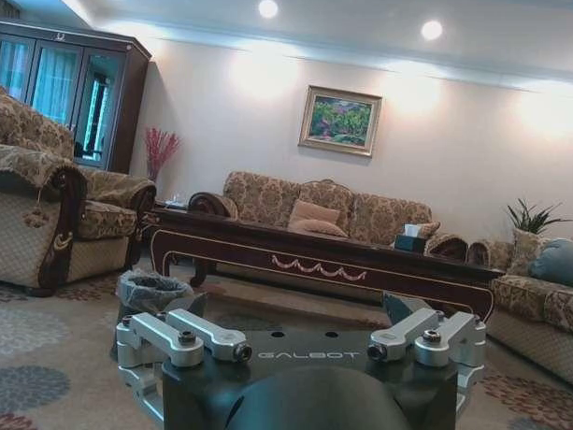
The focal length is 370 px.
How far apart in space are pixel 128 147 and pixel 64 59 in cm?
107.4

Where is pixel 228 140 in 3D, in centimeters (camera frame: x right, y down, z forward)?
(-63.6, -81.4, 400.1)

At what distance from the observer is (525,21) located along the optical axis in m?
3.146

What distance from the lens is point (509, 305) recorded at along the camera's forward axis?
86.11 inches

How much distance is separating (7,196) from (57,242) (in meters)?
0.302

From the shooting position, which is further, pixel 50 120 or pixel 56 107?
pixel 56 107

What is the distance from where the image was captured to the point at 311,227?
9.861ft

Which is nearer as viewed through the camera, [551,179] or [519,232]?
[519,232]

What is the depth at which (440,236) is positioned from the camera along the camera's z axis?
116.92 inches

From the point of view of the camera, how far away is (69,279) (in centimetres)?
189.1

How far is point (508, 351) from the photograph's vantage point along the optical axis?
2.275 m

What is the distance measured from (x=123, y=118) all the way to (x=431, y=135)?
10.584 feet

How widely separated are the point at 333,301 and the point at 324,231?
1.829ft

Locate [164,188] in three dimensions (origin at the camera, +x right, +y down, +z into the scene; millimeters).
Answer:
(-1347, -294, 3998)

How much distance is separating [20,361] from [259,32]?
3.822m

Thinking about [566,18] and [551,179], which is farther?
[551,179]

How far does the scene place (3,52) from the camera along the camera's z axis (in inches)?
147.45

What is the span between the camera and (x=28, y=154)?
5.117ft

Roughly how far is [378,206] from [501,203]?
1359 millimetres

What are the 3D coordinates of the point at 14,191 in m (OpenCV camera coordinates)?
(-1.205, -0.106, 1.581)

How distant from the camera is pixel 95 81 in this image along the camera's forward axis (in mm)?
3738

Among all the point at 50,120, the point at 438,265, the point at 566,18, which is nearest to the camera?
the point at 438,265

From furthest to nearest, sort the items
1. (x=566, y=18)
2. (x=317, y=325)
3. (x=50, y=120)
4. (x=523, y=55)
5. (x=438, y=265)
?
(x=523, y=55), (x=566, y=18), (x=50, y=120), (x=317, y=325), (x=438, y=265)
